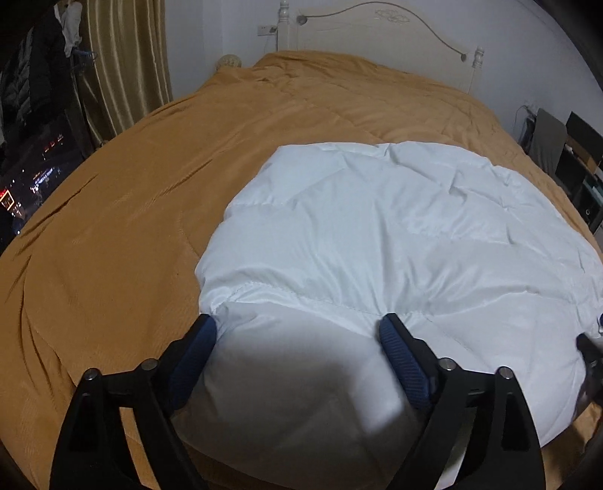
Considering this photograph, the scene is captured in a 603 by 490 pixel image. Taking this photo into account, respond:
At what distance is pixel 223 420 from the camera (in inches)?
2.82

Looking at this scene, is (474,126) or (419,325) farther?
(474,126)

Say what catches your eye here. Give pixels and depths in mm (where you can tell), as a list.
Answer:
- orange cover (113,234)
- curtain (124,57)
- white quilt (377,234): 144 mm

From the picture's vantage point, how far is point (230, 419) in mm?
72

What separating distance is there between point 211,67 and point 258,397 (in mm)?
1846

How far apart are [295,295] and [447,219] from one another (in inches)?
5.23

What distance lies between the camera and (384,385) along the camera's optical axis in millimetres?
76

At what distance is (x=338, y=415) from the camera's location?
0.074m

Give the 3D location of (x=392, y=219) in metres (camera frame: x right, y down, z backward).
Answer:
(0.066, -0.023, -0.151)

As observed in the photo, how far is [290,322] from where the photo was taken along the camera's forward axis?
0.335 ft

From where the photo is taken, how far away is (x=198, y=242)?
0.204 metres

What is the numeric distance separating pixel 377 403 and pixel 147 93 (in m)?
1.805

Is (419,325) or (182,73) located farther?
(182,73)

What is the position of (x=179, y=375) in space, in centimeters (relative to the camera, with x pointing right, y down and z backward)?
(-4.0, 4.2, -6.4)

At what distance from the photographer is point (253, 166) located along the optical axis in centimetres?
28.0

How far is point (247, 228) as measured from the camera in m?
0.133

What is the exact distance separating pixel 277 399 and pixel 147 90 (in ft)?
5.848

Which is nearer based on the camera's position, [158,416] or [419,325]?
[158,416]
